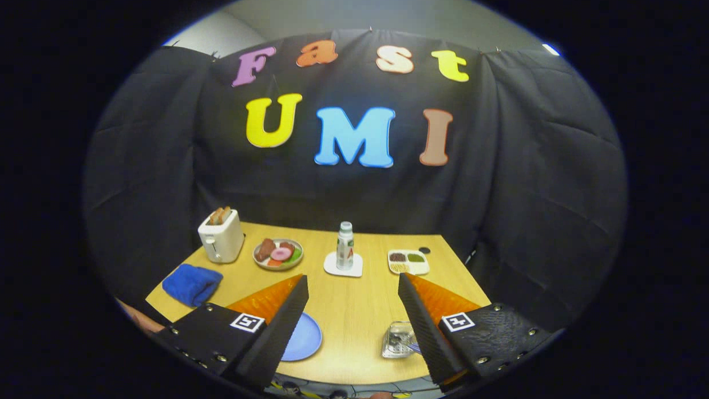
Q: Camera-to-pixel [417, 118] range? Measure in inches. Format: JSON
A: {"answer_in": 24.1}
Q: The desk at [353, 311] — depth? Measure in inches. Format: JSON
A: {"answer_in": 14.4}
Q: Of pixel [341, 160] and pixel [244, 280], which lies nearer to the camera? Format: JSON
A: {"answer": "pixel [244, 280]"}
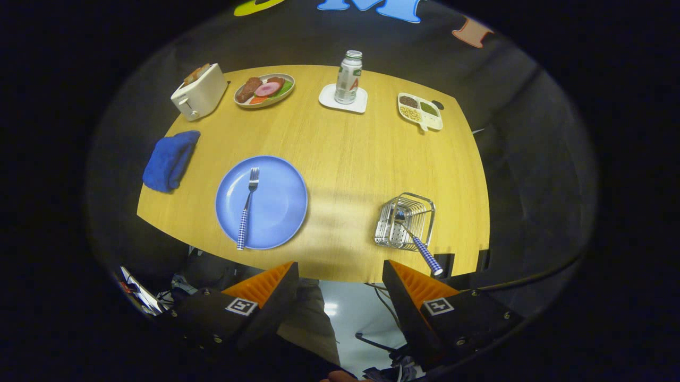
Q: Camera-to-fork at [245, 213] range? Measure in inches. Format: JSON
A: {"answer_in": 5.3}
Q: Pixel [271, 190] — depth? Measure in inches. Format: JSON
A: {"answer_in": 6.0}
Q: Of the plate at [276, 212] and the tabletop at [345, 159], which lies nearer to the camera? Format: JSON
A: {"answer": "plate"}
